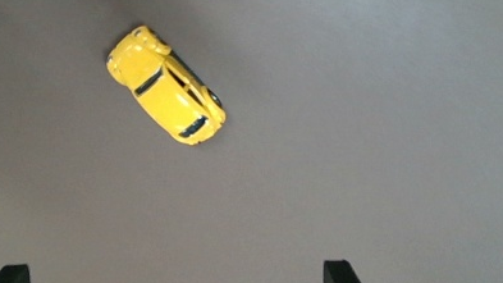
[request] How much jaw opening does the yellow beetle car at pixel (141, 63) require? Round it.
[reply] Looks like 4 cm.
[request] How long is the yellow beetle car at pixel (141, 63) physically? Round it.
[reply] It measures roughly 10 cm.
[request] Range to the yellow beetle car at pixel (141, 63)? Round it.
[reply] The depth is 36 cm.
